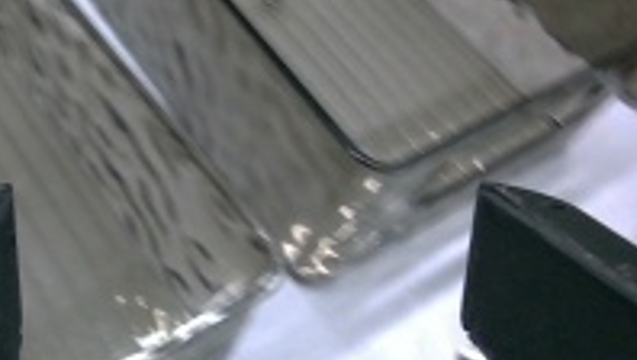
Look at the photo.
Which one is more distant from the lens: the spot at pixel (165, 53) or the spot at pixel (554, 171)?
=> the spot at pixel (554, 171)
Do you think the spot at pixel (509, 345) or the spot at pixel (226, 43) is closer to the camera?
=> the spot at pixel (509, 345)
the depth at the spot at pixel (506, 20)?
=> 0.328 m
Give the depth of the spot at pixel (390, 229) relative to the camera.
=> 0.253 m
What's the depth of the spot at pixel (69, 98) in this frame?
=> 0.237 m
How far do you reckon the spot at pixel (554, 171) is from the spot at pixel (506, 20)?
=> 0.070 m
